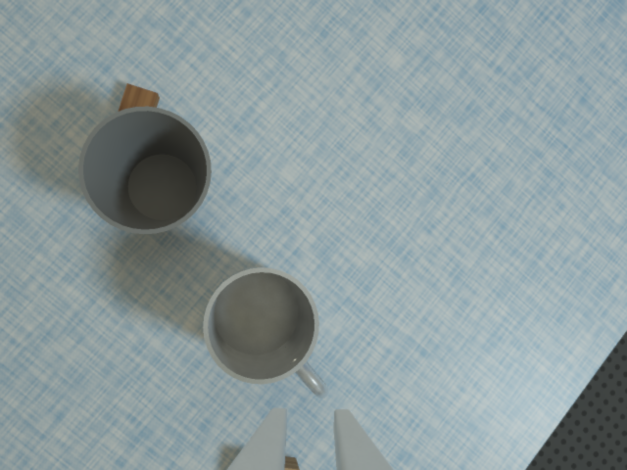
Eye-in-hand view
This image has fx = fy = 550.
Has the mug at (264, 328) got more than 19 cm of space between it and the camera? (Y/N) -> Y
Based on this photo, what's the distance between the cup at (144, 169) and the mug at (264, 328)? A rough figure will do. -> Approx. 16 cm
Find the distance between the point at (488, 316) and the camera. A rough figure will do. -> Approx. 48 cm
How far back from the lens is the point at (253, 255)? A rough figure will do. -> Approx. 45 cm
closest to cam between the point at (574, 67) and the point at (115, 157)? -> The point at (115, 157)
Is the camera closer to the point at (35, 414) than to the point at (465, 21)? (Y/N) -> Y
